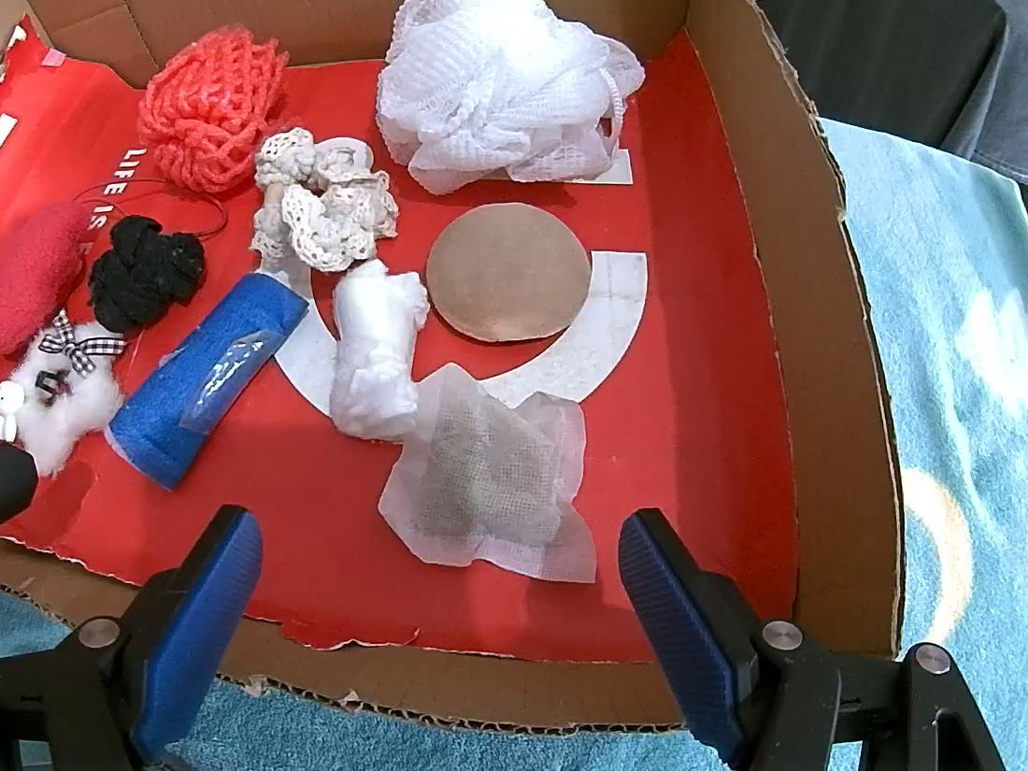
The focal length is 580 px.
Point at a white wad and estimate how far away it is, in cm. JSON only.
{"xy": [375, 349], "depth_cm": 15.9}
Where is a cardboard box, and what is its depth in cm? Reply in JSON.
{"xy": [825, 291], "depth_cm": 11.0}
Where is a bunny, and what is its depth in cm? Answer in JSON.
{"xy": [64, 399], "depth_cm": 17.4}
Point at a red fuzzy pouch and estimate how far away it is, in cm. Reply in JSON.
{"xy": [31, 278], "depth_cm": 18.7}
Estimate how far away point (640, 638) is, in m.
0.131
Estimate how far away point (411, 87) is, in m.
0.179
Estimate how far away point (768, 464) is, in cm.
13.2
